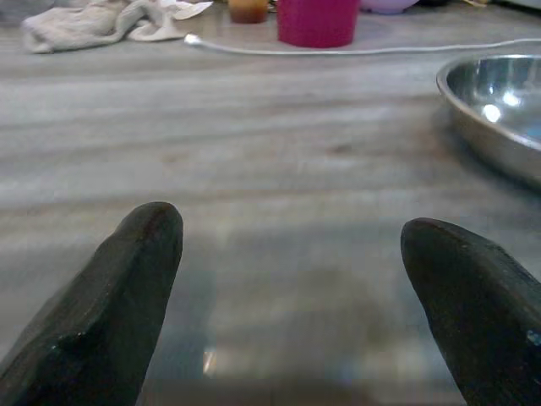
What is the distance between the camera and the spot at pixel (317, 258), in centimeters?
12.7
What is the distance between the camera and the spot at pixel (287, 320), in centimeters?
10.8
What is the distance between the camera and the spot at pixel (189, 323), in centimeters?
10.6
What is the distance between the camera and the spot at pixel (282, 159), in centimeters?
17.9
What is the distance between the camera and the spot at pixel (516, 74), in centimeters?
21.2
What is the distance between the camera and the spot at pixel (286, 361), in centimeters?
9.9
